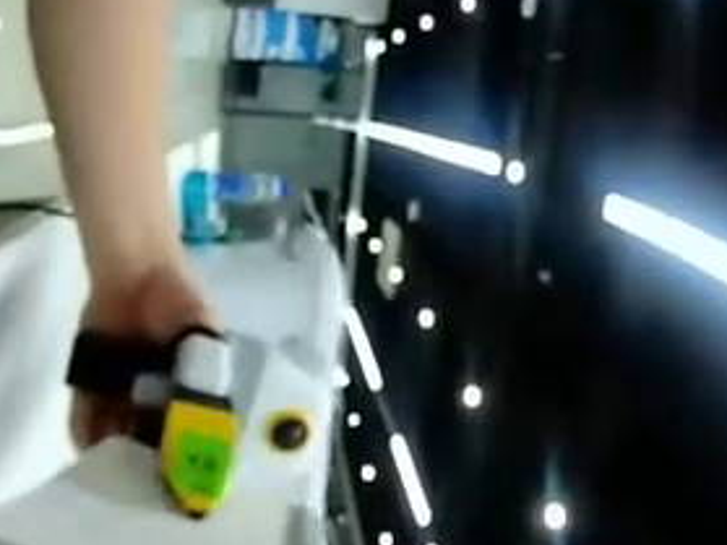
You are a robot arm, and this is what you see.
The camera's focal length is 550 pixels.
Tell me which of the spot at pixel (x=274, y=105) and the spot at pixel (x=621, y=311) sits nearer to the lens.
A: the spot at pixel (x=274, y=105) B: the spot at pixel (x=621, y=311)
B

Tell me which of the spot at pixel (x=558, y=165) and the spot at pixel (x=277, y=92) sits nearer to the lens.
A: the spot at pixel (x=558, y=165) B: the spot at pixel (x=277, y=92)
A

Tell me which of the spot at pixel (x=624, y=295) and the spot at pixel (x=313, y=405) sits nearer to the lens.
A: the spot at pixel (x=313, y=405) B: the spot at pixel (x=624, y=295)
A

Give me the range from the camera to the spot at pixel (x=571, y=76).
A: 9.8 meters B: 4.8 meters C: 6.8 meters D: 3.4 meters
D

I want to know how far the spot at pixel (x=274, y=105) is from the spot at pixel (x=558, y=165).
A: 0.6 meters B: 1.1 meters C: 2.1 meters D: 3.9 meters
D

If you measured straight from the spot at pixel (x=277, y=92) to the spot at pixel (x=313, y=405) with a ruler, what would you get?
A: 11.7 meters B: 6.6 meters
B

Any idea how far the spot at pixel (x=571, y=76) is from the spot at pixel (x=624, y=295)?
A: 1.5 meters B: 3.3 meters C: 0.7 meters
A

